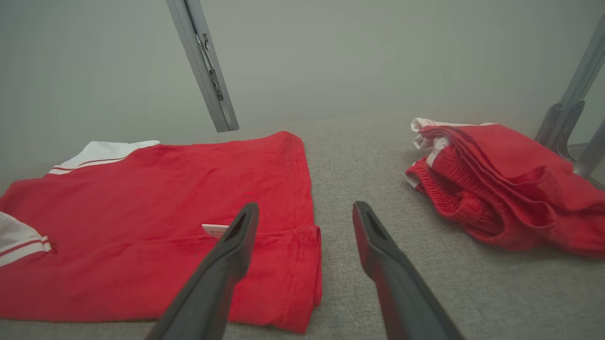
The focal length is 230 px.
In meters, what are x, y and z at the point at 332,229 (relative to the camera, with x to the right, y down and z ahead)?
(0.027, 0.036, 0.202)

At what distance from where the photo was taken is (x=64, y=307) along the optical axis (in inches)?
6.62

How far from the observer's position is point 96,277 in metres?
0.185

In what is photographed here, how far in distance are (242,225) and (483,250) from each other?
18.5cm

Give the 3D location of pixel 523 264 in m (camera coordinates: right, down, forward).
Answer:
(0.160, 0.056, 0.162)

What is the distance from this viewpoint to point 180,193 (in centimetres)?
26.3

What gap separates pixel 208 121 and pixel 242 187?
1.743 ft

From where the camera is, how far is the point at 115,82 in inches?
24.66

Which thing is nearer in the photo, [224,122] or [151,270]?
[151,270]

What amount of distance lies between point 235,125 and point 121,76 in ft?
1.066

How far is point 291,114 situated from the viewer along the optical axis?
0.700 m

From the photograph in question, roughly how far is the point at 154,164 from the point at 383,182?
301 millimetres

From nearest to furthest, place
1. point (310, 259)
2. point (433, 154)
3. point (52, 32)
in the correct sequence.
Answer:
point (310, 259) < point (433, 154) < point (52, 32)

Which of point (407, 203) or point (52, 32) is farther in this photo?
point (52, 32)

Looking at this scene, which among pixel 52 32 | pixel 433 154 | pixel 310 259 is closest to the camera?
pixel 310 259

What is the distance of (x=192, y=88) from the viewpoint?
641 mm

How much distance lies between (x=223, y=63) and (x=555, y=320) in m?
0.736

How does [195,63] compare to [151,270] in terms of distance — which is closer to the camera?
[151,270]

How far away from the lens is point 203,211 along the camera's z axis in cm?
23.7

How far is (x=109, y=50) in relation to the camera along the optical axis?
1.901ft

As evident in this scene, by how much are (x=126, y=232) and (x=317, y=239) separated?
191mm

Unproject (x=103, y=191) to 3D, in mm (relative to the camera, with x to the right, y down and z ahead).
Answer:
(-250, 5, 287)

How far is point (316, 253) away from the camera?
17.3cm
